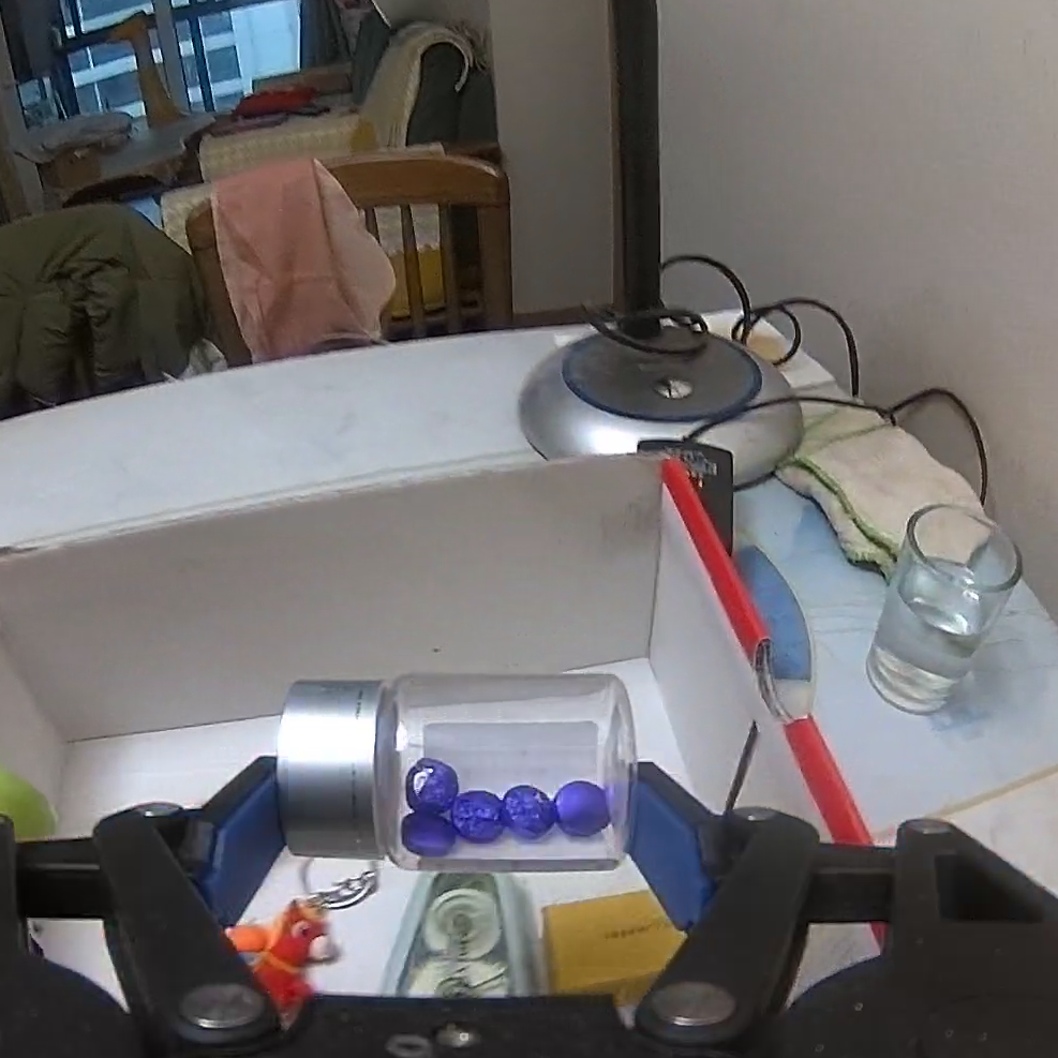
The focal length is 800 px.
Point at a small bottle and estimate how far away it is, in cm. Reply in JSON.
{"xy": [479, 774], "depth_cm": 13.2}
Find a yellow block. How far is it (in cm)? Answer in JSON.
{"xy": [616, 943], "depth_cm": 22.9}
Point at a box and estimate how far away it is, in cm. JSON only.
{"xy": [129, 668], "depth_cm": 31.8}
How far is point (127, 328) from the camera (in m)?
1.154
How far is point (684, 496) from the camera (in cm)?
27.2
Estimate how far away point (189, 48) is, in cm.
373.3
